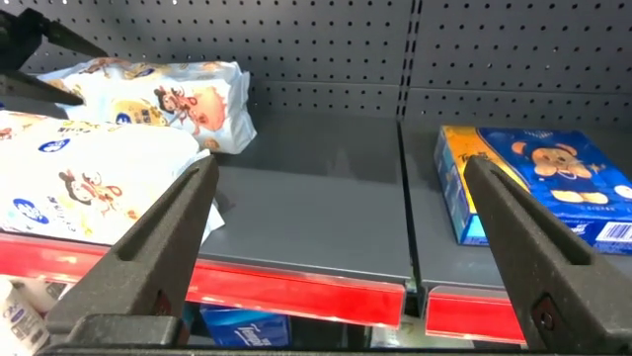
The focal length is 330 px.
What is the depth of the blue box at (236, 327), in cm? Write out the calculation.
True size ≈ 14.9 cm
Edges: (206, 324), (288, 333)
Size in pixels = √((288 − 206)² + (333 − 324)²) = 82 px
Depth = focal length × true size / size in pixels = 330 × 14.9 / 82 = 60.0 cm
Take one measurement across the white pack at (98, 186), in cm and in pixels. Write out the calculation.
True size ≈ 11.0 cm
Edges: (93, 241), (105, 123)
Size in pixels = √((105 − 93)² + (241 − 123)²) = 119 px
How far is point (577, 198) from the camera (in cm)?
29.8
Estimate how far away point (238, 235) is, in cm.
32.9
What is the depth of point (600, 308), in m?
0.07
